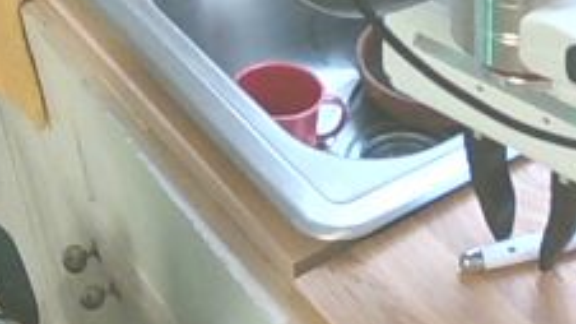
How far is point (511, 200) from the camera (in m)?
0.633
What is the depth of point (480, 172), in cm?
60.8
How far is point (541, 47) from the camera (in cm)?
47.6
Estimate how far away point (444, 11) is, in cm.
54.8
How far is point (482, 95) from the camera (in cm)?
55.8
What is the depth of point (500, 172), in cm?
60.9
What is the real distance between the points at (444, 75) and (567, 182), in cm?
9.1
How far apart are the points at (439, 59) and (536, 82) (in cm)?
7.6
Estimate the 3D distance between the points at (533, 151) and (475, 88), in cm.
4.8
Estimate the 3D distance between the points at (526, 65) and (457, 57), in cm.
8.0
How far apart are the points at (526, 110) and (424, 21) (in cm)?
7.7
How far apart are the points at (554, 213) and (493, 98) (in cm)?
8.0
